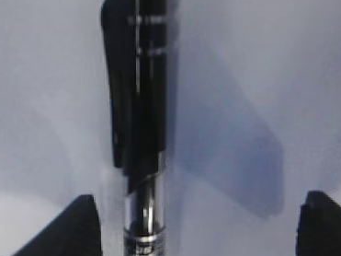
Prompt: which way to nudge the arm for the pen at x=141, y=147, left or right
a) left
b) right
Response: a

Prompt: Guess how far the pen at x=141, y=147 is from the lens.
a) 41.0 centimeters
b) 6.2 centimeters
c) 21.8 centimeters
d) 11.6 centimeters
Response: d

